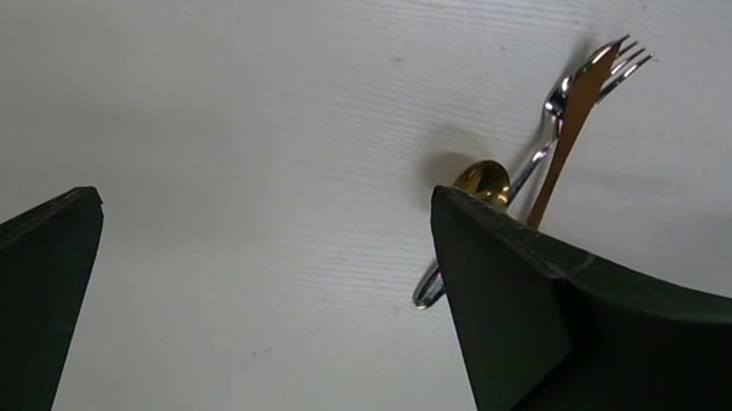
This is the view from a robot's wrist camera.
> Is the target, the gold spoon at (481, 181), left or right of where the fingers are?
Pretty sure it's right.
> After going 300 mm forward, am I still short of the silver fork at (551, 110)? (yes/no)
no
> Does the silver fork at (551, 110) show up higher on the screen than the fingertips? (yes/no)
Yes.
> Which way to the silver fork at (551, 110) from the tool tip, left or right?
That's right.
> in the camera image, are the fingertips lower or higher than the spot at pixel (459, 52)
The fingertips are lower in the camera image.
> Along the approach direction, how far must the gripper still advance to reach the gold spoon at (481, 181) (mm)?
The gold spoon at (481, 181): 92 mm.
